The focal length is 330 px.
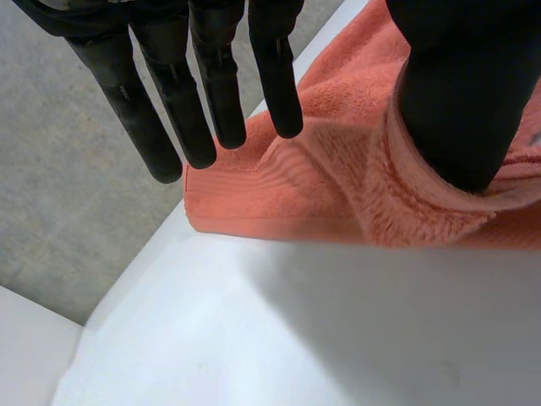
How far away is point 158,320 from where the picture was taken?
30.4 cm

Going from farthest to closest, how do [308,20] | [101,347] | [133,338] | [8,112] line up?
[308,20] → [8,112] → [101,347] → [133,338]

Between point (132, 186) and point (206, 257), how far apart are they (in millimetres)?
346

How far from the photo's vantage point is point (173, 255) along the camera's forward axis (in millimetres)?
394

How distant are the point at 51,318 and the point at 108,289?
9.5 centimetres

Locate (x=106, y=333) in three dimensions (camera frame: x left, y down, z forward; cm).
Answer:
(20.9, 16.2, 41.6)

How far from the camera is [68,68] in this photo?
0.53m

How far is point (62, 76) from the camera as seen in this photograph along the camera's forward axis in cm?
52.5

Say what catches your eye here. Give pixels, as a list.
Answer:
- towel [338, 178]

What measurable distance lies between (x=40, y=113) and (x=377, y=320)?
0.60m

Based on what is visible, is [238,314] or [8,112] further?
[8,112]

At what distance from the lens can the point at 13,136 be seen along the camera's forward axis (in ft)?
1.69

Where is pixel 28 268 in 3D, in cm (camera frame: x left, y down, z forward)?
(40.7, 10.5, 55.1)

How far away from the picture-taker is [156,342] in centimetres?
27.7

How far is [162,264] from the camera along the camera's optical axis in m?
0.41

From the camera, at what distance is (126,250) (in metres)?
0.60

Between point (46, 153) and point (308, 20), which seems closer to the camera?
point (46, 153)

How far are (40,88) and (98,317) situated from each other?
1.218 feet
